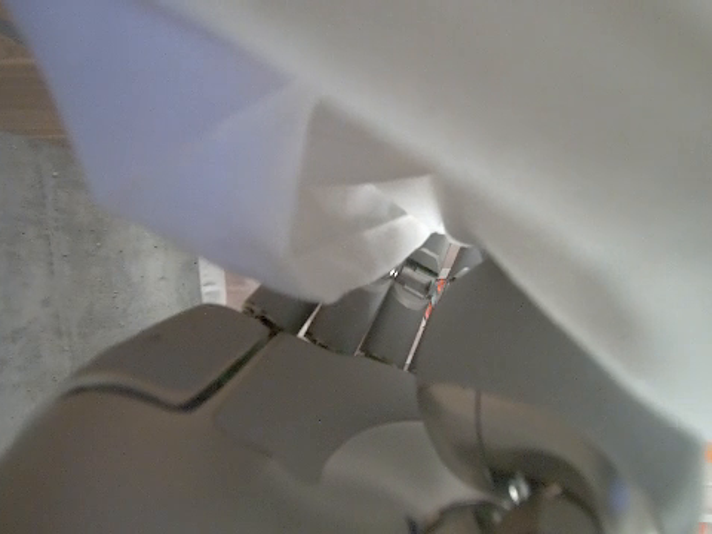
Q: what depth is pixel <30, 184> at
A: approx. 0.479 m
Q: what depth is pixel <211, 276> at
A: approx. 0.648 m
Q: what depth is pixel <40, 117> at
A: approx. 0.404 m
